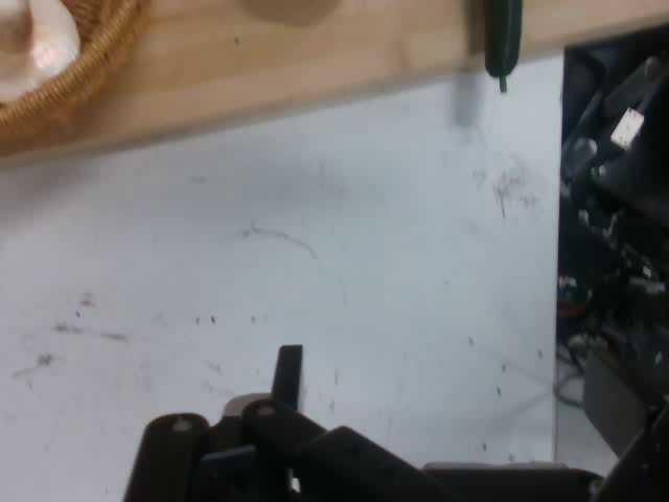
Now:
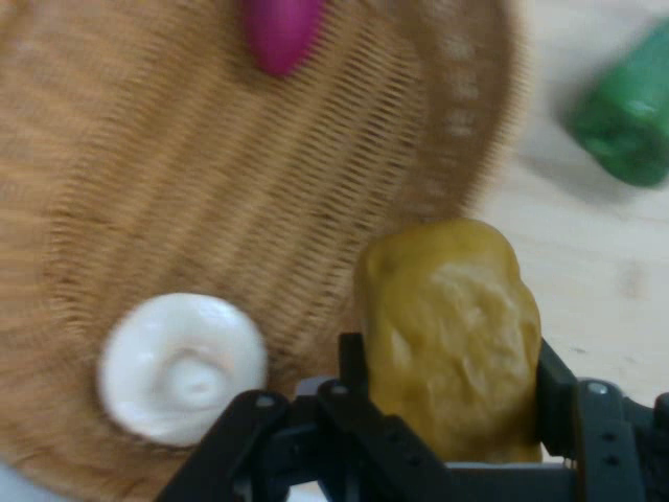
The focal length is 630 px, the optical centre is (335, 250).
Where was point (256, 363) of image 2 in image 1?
[63, 16]
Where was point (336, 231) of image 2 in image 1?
out of view
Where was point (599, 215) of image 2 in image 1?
out of view
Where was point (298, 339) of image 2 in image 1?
[104, 17]
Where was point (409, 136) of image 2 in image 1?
out of view
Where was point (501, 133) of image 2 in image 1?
out of view
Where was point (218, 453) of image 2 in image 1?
on the gripper
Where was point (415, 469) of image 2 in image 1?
on the gripper
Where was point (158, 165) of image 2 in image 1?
out of view
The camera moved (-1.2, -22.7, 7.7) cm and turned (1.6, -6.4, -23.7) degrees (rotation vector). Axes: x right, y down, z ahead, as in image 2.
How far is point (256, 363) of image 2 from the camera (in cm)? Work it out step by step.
Match in image 1: (63, 16)
Lens distortion: small
With the camera's turn undone = (63, 16) rotated by (-1.6, 6.4, 23.7) degrees = (250, -29)
Parallax in y = -29 − 363 = -392 px
Pixels from centre = -29 − 250 = -279 px
Depth = (focal length × move down − pixels from centre × move ahead) / parallax = (630 × (-22.7) − (-279) × 7.7) / (-392) = (-14301 − (-2148.3)) / (-392) = -12152.7 / (-392) = 31.0 cm
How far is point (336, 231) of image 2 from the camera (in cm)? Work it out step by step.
Match in image 1: out of view, so can't triangulate
Depth by eye ≈ 36.3 cm
